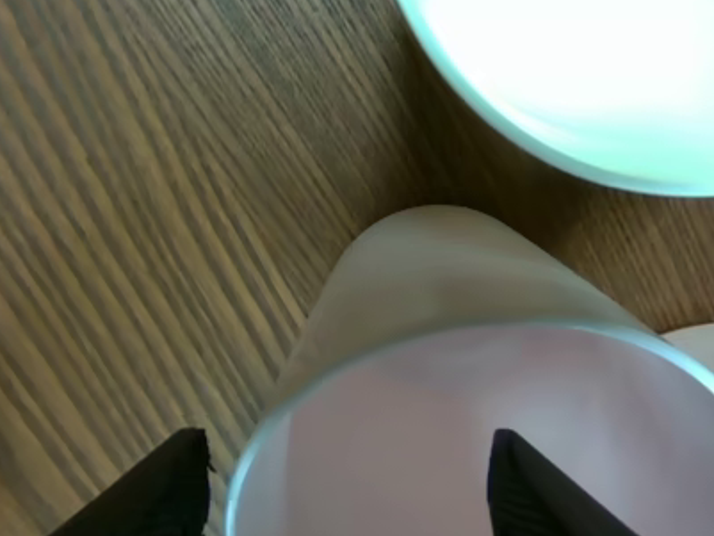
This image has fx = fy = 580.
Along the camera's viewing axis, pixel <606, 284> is 16 centimeters out.
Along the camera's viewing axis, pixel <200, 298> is 16 centimeters out.
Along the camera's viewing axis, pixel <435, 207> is 15 centimeters out.
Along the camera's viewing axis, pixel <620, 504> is 12 centimeters out.
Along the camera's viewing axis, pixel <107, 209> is 15 centimeters out.
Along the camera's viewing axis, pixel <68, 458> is 19 centimeters out.
